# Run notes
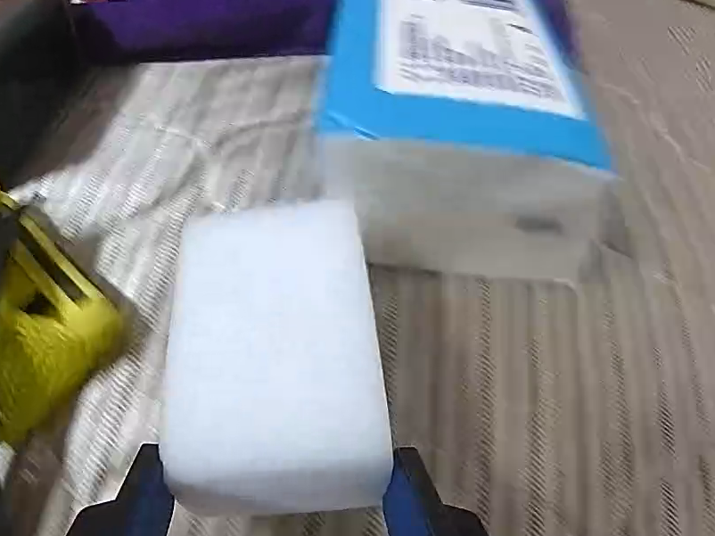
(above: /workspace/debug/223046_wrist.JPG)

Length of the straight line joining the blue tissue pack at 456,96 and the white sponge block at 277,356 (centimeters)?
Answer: 9.6 cm.
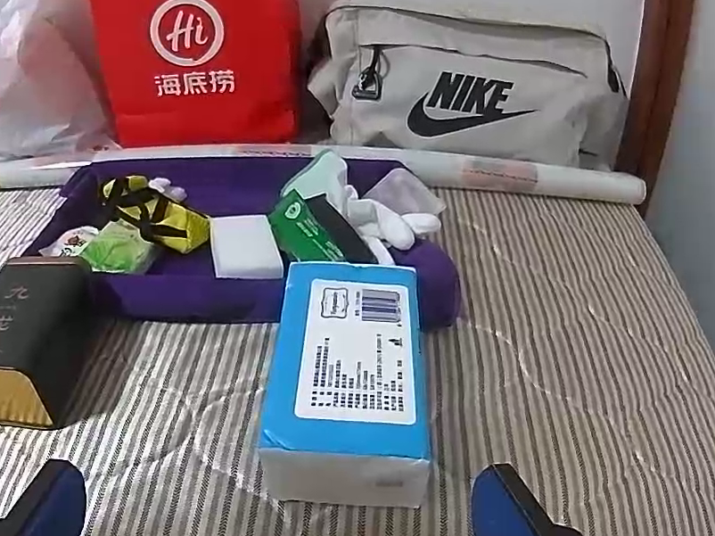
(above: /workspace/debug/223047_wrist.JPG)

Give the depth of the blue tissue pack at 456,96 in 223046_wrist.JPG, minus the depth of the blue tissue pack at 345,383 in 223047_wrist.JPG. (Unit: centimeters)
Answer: -15.2 cm.
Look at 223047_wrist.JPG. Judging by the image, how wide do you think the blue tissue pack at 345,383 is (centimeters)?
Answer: 9.0 cm.
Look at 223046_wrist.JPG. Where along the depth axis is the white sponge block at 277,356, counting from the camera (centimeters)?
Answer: 11.9 cm.
